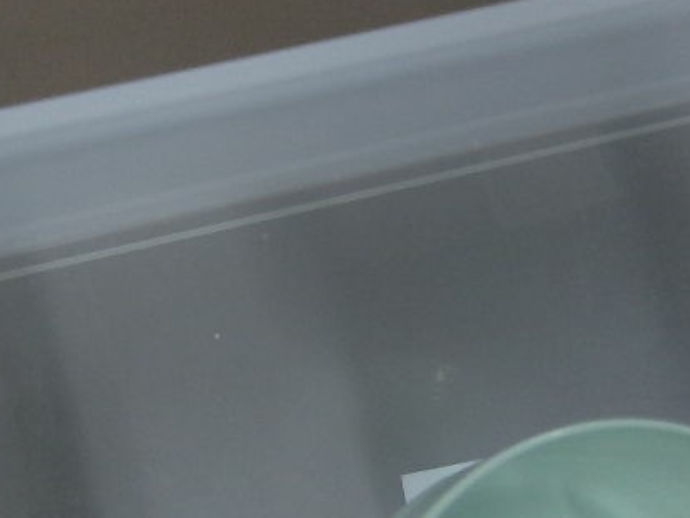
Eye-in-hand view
depth from camera for the spot at pixel [184, 198]
I need it in millimeters. -> Around 225 mm
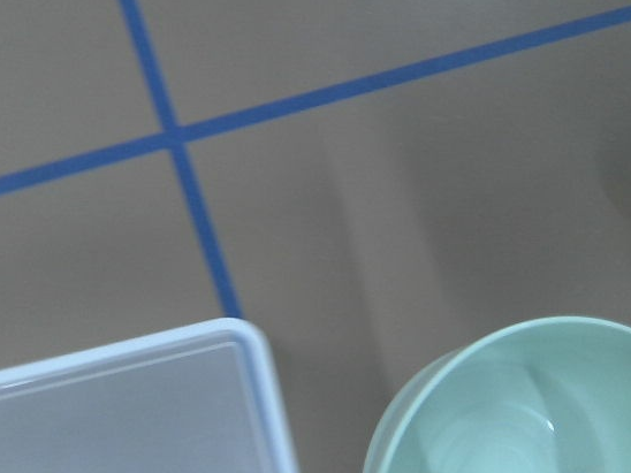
depth from camera for the spot at pixel [177, 429]
I need it in millimeters. -> Around 293 mm
